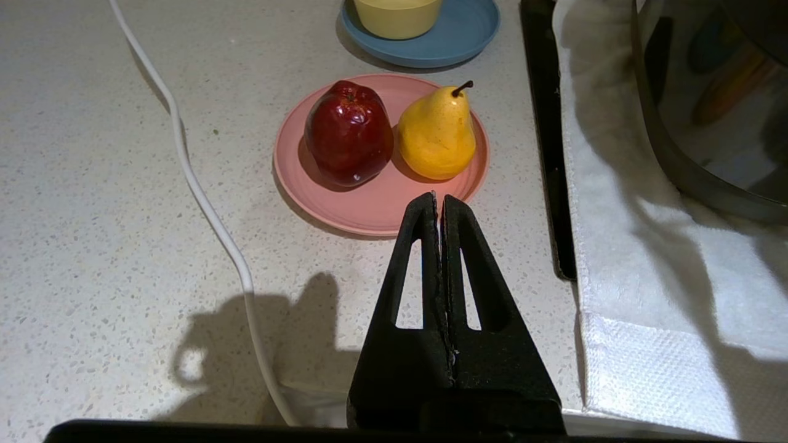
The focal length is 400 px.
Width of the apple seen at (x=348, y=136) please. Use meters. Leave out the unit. 0.07
